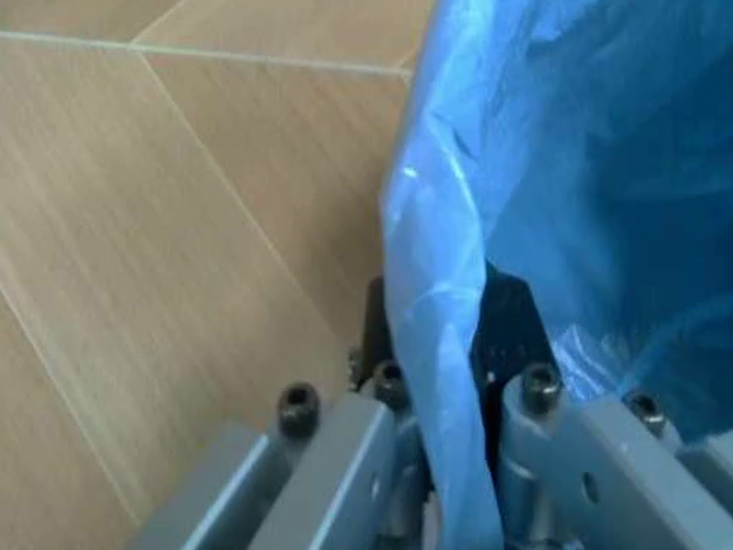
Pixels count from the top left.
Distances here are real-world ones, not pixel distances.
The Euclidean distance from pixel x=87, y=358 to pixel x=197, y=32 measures 19.2 cm.
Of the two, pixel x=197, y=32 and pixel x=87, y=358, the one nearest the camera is pixel x=87, y=358.
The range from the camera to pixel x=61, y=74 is 34.9 cm.
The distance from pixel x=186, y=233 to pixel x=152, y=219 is 2.4 cm.
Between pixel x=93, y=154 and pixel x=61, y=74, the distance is 5.7 cm.
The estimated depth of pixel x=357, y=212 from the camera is 33.2 cm.
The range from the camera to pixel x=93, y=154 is 33.6 cm.
